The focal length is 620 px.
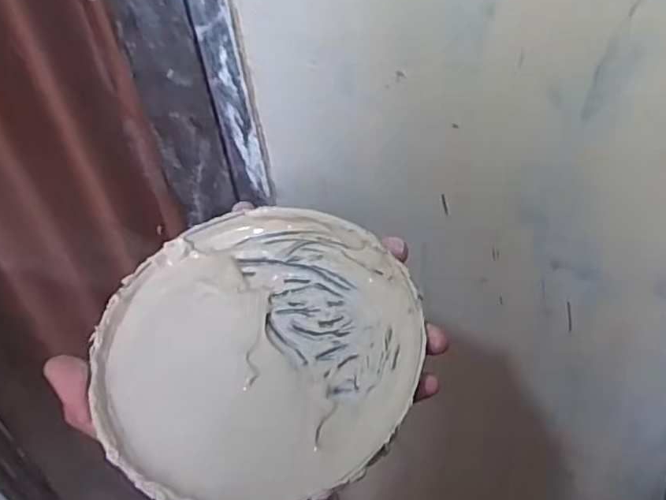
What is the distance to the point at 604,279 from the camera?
0.422 m

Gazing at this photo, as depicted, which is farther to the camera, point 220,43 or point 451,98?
point 220,43

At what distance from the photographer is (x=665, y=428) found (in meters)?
0.487

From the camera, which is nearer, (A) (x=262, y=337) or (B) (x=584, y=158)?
(A) (x=262, y=337)

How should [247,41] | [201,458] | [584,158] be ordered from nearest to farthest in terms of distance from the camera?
[201,458]
[584,158]
[247,41]

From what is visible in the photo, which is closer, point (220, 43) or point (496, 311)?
point (220, 43)

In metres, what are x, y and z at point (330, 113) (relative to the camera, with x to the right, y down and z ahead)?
(-0.002, -0.094, 0.428)

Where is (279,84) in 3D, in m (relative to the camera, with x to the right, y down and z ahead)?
(-0.037, -0.113, 0.425)

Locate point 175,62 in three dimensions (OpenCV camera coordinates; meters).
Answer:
(-0.116, -0.139, 0.461)

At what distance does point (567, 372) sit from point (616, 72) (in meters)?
0.250

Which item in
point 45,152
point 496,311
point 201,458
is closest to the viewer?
point 201,458

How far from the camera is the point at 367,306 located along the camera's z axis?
11.77 inches

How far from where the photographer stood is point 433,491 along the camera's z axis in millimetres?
659

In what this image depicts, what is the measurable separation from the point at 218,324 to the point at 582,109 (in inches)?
9.44

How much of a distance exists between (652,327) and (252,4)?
1.153 ft

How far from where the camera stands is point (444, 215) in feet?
1.454

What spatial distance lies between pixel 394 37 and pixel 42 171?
2.985 ft

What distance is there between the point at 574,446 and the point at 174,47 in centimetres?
46.6

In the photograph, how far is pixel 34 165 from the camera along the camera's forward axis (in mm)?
1085

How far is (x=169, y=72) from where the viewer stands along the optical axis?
1.539ft

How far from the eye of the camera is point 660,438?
49.8 cm

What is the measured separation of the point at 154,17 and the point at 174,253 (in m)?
0.209

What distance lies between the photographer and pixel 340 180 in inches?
18.26
